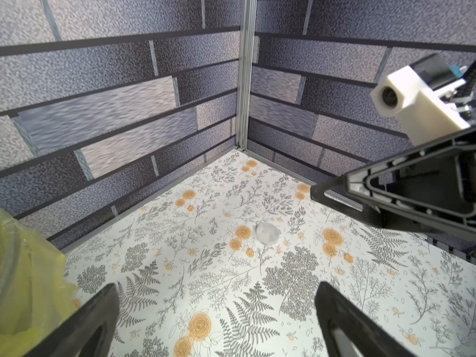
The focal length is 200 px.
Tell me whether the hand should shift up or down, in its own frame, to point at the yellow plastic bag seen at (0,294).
Down
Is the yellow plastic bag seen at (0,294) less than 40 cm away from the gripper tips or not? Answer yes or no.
Yes
